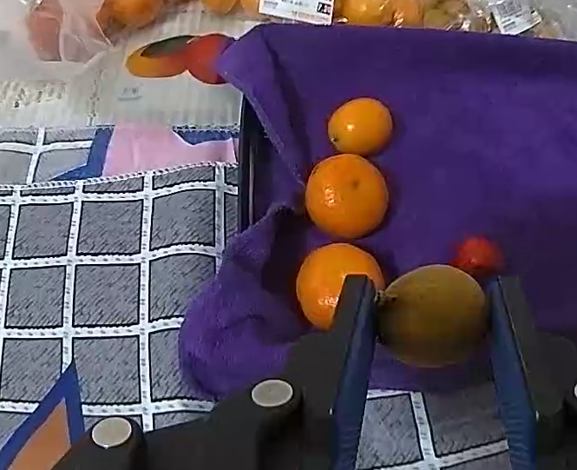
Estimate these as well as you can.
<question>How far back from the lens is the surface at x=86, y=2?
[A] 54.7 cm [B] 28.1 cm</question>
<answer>B</answer>
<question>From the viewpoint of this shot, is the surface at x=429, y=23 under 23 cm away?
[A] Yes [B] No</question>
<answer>B</answer>
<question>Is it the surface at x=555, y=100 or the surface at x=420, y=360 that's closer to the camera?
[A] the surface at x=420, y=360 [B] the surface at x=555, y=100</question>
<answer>A</answer>
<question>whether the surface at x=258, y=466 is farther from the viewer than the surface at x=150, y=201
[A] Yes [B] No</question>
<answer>B</answer>
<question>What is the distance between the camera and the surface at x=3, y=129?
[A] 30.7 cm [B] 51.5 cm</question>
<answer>A</answer>
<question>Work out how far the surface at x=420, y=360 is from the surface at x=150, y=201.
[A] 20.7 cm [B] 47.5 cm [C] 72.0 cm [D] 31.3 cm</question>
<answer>A</answer>
